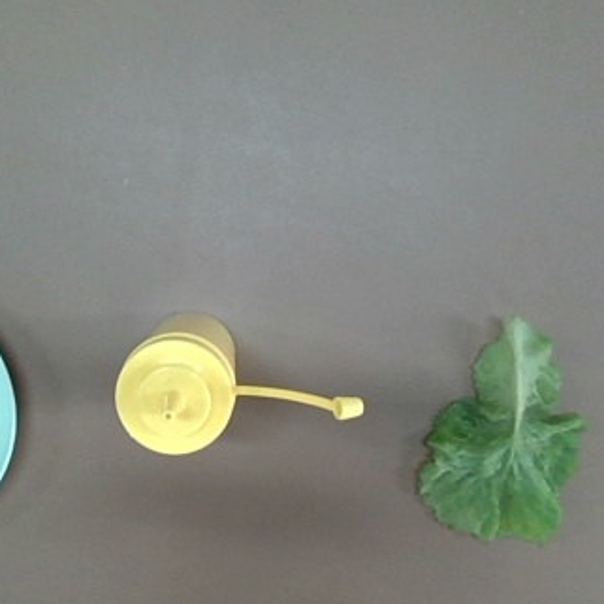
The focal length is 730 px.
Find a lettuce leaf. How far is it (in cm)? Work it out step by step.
Pixel: (505, 441)
Edges: (475, 536), (536, 332)
Size in the image = sqrt((536 - 475)^2 + (536 - 332)^2) = 213 px
Actual size: about 15.9 cm
Distance from the camera = focal length * actual size / size in the image = 730 * 15.9 / 213 = 54.5 cm
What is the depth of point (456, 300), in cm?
53.0
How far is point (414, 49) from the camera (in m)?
0.498
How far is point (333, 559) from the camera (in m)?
0.569
